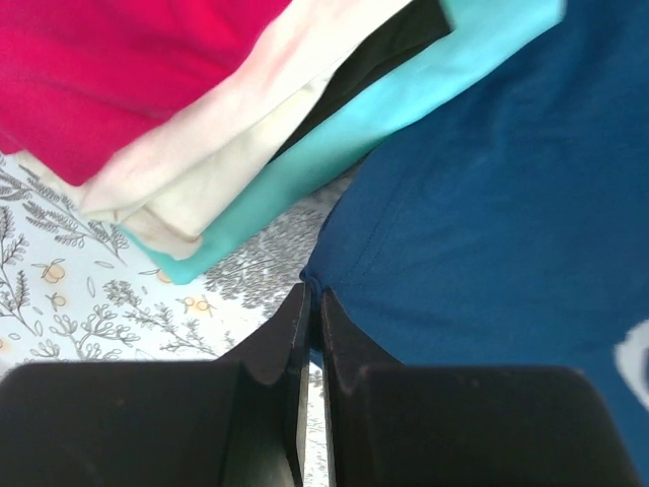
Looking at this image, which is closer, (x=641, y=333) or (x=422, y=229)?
(x=422, y=229)

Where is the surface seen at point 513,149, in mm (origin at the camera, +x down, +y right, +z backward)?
(-58, 117, -235)

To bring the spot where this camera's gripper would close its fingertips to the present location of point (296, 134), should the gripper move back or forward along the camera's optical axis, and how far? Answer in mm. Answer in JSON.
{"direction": "forward", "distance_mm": 54}

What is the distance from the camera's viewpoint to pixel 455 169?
0.762ft

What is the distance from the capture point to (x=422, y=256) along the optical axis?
25.1cm

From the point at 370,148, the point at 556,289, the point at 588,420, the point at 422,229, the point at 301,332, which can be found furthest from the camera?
the point at 556,289

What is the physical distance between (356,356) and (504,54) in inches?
7.33

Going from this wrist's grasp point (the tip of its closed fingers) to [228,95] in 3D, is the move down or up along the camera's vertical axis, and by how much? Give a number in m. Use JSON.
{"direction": "up", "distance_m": 0.086}

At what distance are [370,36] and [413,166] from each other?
0.242 ft

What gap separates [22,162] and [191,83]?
4.22 inches

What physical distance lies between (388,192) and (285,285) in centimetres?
9.0

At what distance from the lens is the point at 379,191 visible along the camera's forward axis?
21.5 cm

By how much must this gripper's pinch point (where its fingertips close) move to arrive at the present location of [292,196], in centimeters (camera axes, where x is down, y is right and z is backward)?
(-4.7, -1.2, -7.5)

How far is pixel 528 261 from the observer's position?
0.27 metres

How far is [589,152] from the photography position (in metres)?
0.24

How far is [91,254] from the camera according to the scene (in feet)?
0.79

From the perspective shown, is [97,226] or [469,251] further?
[469,251]

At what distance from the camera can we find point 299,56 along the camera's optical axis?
0.17m

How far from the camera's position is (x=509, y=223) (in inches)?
10.08

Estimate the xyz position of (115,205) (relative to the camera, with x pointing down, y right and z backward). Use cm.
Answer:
(-2.0, -9.6, -18.8)

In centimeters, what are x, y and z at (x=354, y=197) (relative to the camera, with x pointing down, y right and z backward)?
(-2.5, 1.9, -20.1)

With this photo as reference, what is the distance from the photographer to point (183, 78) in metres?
0.16

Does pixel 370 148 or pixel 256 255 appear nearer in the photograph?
pixel 370 148

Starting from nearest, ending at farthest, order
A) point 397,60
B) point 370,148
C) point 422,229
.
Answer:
1. point 397,60
2. point 370,148
3. point 422,229

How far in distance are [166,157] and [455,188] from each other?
0.531 feet

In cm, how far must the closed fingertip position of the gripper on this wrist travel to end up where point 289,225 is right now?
10.1

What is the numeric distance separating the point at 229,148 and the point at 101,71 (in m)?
0.06
